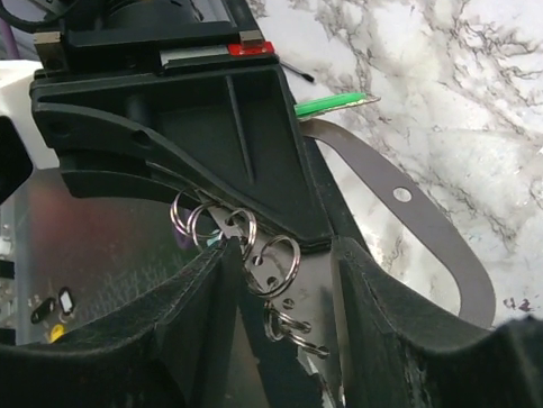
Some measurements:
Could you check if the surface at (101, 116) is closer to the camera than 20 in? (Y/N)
Y
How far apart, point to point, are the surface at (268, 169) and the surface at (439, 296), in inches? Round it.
I get 10 in.
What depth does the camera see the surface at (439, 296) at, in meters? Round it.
It's about 0.37 m away.
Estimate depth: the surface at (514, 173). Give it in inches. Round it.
Maybe 14 in.
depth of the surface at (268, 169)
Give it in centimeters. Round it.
17 cm.
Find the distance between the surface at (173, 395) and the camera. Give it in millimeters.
Roughly 76 mm.
